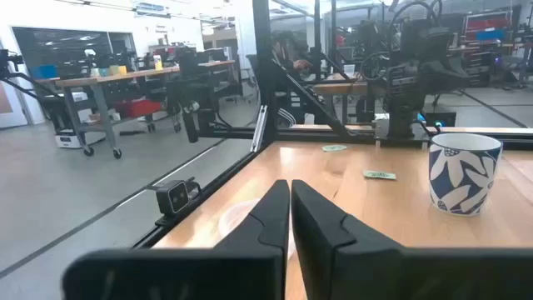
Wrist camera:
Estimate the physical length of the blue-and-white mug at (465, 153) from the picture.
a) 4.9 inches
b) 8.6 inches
a)
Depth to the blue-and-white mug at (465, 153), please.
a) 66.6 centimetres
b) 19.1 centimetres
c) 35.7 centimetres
c)
